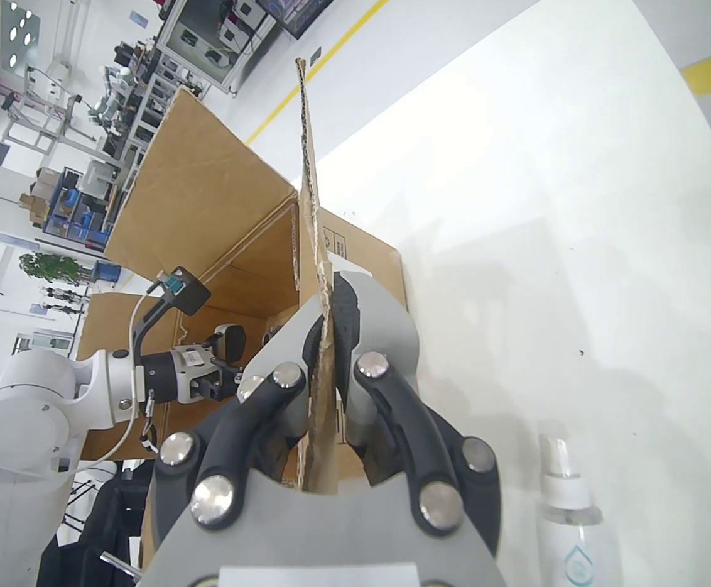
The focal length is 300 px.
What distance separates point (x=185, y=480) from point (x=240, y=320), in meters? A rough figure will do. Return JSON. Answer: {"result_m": 0.5}
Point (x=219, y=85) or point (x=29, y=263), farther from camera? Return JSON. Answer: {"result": "point (x=29, y=263)"}
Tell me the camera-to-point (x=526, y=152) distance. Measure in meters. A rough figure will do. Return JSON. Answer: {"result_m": 0.3}
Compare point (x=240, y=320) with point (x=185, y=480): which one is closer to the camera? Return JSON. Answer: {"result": "point (x=185, y=480)"}
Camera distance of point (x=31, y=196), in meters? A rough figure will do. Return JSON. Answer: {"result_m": 4.2}
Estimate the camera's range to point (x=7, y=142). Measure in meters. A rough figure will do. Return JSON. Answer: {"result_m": 4.2}
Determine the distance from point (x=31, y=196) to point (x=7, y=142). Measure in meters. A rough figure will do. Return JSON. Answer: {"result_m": 1.1}
